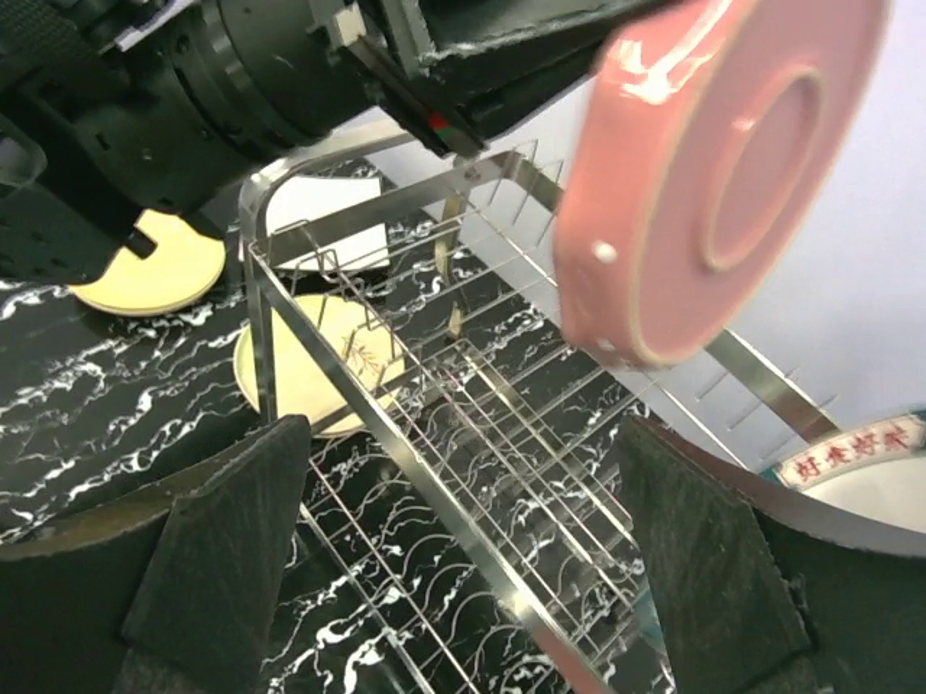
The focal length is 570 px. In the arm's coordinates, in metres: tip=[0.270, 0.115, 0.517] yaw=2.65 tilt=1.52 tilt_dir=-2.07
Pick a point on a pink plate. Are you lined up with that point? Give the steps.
Pink plate: at (725, 100)
Going straight down, the gripper lands at: (346, 684)
Offset right in the image ≈ 0.067 m
Offset up in the image ≈ 0.088 m
Image right, in the arm's axes = (cos(yaw), sin(yaw)) = (cos(2.65), sin(2.65)) = (-0.882, 0.472)
Image up, in the arm's axes = (-sin(yaw), cos(yaw)) = (-0.472, -0.882)
Move = offset right × image right + offset up × image up = 0.067 × (-0.882, 0.472) + 0.088 × (-0.472, -0.882) = (-0.101, -0.046) m
Goal = tip + move = (0.270, 0.115) + (-0.101, -0.046) = (0.169, 0.069) m
Length of the move = √((-0.101)² + (-0.046)²) = 0.111 m
Lined up (within 0.02 m)? 0.111 ≥ 0.02, so no
